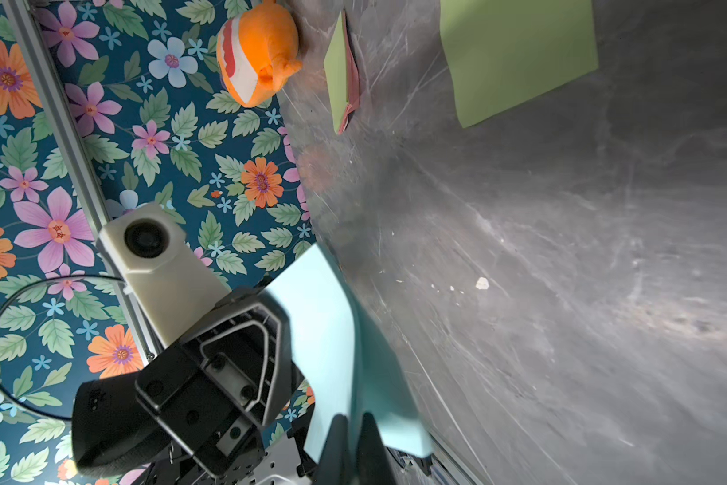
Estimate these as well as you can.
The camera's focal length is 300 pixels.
Which way should the green page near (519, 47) slide to get farther from the centre of the photo, left or right? Answer: right
Which one, the orange plush fish or the green page, is not the leftmost of the two? Answer: the green page
Would it be accurate to say the green page is farther from the camera than the orange plush fish? Answer: no
Would a small move of the gripper to the camera's right take it farther from the orange plush fish? Answer: yes
